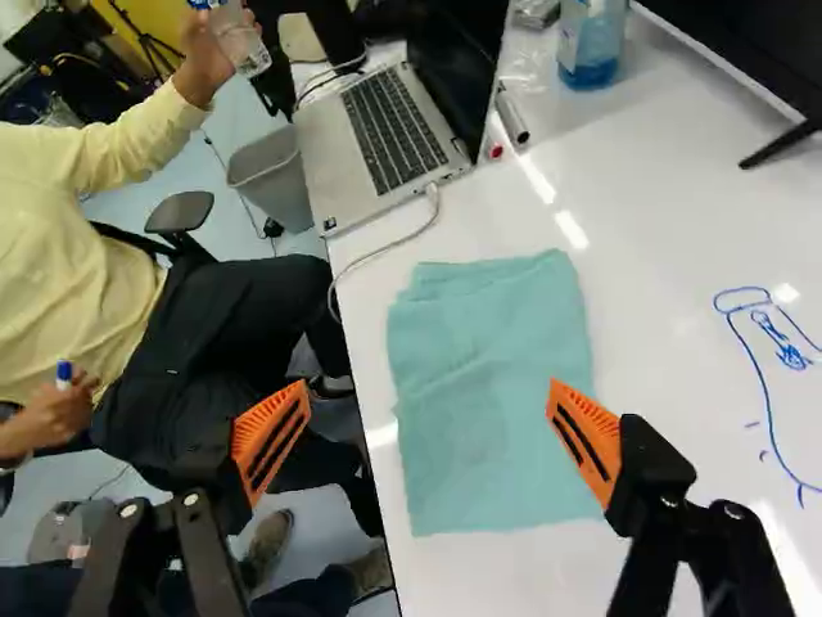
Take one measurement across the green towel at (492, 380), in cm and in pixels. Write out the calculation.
Actual size ≈ 23.9 cm
Edges: (480, 261), (508, 530)
Size in pixels = sqrt((508 - 480)^2 + (530 - 261)^2) = 270 px
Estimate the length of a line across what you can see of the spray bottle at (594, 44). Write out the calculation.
Actual size ≈ 7.4 cm
Edges: (558, 41), (622, 47)
Size in pixels = sqrt((622 - 558)^2 + (47 - 41)^2) = 64 px
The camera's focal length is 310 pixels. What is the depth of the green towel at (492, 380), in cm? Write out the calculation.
Distance = focal length * actual size / size in pixels = 310 * 23.9 / 270 = 27.4 cm
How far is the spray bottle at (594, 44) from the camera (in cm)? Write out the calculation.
Distance = focal length * actual size / size in pixels = 310 * 7.4 / 64 = 35.8 cm
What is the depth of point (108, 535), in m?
0.09
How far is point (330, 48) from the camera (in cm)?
53.9
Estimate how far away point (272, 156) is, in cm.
139.2
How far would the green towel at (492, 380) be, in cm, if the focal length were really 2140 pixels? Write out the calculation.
Distance = focal length * actual size / size in pixels = 2140 * 23.9 / 270 = 189.4 cm
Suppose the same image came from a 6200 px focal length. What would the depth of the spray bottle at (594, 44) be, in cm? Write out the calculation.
Distance = focal length * actual size / size in pixels = 6200 * 7.4 / 64 = 716.9 cm
